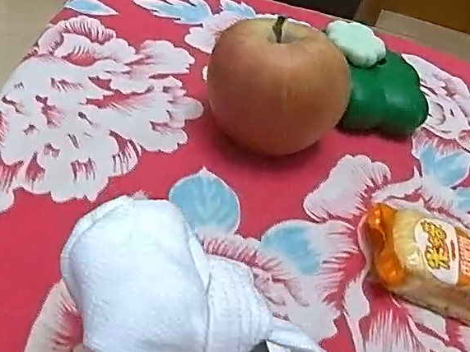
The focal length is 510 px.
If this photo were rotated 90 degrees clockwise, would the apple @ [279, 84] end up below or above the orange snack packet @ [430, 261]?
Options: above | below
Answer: above
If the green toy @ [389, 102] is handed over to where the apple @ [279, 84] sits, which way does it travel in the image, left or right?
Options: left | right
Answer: left
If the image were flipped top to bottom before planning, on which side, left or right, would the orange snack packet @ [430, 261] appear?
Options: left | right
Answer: right
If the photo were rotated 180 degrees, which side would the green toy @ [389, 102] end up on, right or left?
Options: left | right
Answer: left
